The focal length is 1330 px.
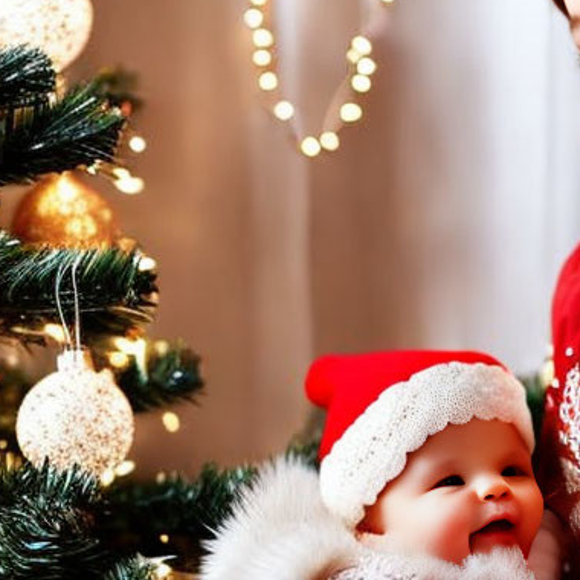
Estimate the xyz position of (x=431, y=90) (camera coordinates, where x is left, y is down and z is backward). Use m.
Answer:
(-0.16, -0.23, -1.52)

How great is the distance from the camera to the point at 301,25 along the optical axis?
149 centimetres

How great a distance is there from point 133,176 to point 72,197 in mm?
285

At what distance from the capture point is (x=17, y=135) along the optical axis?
3.34 ft

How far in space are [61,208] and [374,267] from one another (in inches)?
20.1

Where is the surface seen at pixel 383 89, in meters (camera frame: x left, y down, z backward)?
(-0.11, -0.23, -1.52)

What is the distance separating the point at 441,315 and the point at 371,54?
1.04 feet

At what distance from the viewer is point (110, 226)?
121cm

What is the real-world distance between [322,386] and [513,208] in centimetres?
57

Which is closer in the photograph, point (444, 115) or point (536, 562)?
point (536, 562)

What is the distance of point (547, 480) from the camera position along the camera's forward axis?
106 centimetres

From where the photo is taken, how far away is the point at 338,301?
62.8 inches

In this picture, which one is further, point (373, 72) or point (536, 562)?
point (373, 72)

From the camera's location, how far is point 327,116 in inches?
59.6

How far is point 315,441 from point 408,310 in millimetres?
307

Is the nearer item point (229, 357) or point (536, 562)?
point (536, 562)

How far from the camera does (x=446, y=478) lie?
0.94 meters

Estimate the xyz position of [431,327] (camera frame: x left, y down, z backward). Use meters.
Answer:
(-0.17, 0.04, -1.58)

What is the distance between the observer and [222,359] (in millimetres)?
1559

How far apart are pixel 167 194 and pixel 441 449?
64cm

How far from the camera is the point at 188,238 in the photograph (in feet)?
4.96
